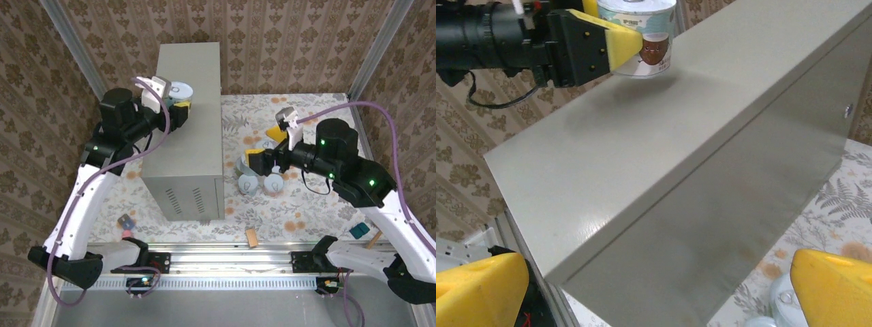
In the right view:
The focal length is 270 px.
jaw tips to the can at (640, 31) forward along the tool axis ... 19 cm.
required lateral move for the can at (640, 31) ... Left.
